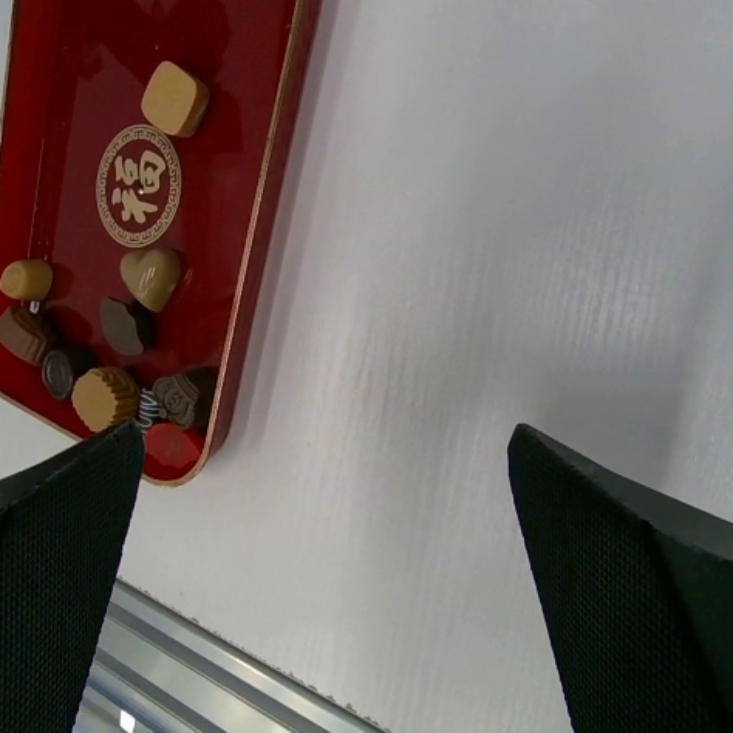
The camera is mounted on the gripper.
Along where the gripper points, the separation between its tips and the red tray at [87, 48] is 21.7 cm.
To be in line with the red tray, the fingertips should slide 11.7 cm left.
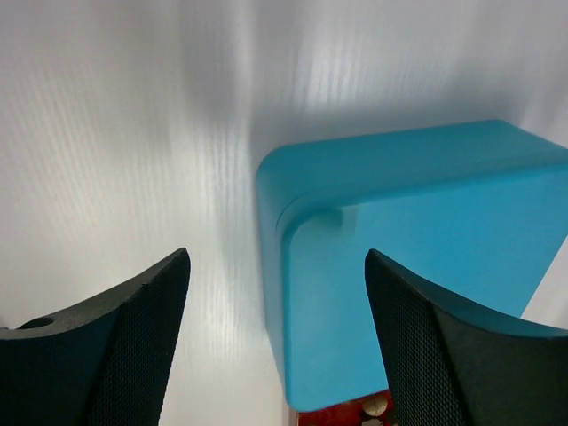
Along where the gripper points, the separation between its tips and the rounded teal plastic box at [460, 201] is 3.2 cm.
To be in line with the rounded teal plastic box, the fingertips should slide 9.0 cm right.
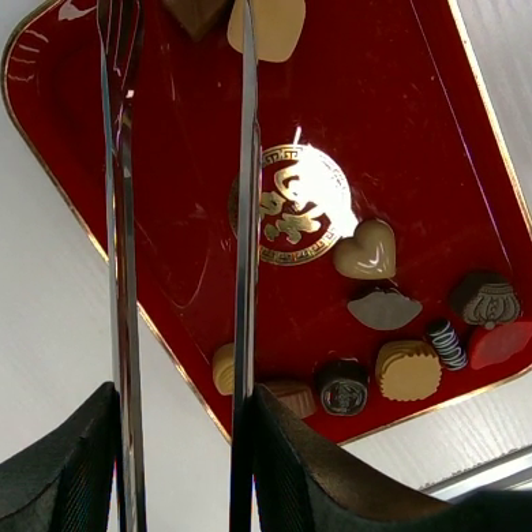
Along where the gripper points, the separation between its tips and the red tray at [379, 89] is 13.4 cm.
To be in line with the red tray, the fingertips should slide 8.1 cm right.
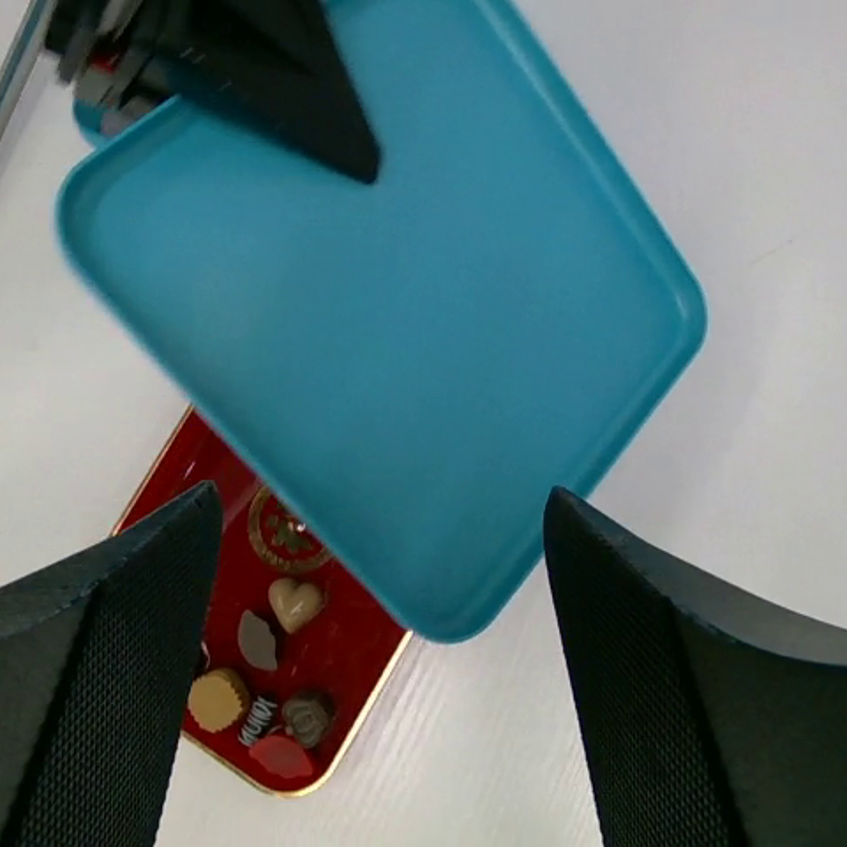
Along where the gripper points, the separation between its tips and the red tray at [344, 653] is 5.8 cm.
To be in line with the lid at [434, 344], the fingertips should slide 1.7 cm right.
